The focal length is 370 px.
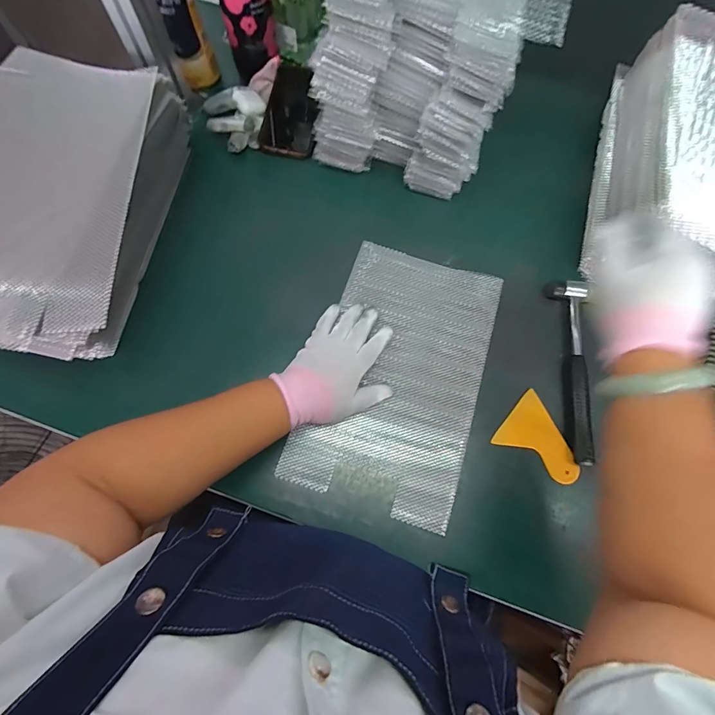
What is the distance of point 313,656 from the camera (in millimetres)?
196

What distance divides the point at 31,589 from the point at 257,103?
0.63m

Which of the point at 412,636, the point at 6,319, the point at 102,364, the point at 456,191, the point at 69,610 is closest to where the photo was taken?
the point at 69,610

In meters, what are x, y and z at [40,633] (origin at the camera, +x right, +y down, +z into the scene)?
(-0.149, 0.130, 0.176)

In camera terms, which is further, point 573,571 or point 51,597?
point 573,571

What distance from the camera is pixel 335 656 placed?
203mm

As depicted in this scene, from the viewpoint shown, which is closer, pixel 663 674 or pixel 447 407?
pixel 663 674

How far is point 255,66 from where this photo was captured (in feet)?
1.93

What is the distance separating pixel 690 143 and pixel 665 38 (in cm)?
19.3

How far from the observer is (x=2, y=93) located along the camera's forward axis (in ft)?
1.42

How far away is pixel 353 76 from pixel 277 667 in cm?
51.9

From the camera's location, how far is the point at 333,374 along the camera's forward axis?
440mm

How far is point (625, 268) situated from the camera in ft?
0.99

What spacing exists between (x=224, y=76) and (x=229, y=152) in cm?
16.2

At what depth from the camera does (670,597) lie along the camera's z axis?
0.26 m

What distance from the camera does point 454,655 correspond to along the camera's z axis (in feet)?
0.72

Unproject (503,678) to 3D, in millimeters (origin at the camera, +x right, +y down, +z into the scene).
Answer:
(86, 191, 223)

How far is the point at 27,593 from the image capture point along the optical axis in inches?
7.16

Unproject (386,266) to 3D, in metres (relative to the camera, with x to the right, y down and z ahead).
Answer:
(0.039, -0.124, 0.510)

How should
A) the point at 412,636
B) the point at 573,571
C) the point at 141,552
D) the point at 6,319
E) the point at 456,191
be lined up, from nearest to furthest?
the point at 412,636 → the point at 141,552 → the point at 6,319 → the point at 573,571 → the point at 456,191

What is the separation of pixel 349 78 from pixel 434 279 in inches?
9.90

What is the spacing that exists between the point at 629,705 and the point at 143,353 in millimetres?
546

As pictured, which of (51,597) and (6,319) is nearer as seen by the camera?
(51,597)
